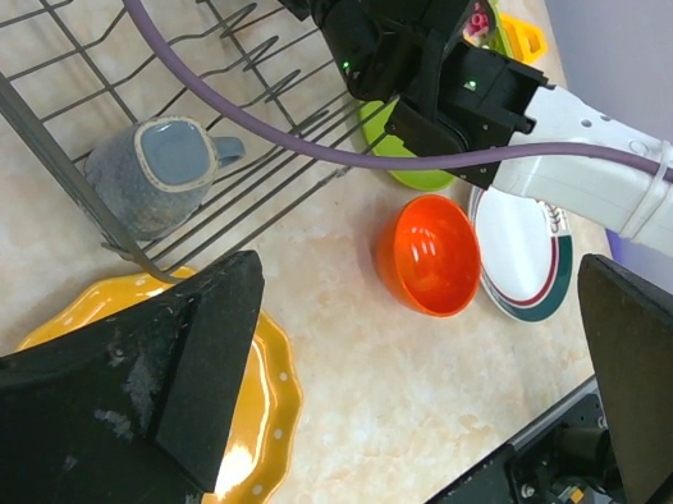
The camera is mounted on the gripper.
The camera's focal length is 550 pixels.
Question: If this photo were printed on thin paper, held up to a light and viewed from the back, on which side would the grey mug at x=156, y=165 be: left or right?
Answer: right

Question: If this photo were printed and then turned round through a full circle, which side would the grey mug at x=156, y=165 be on, left or right?
Answer: left

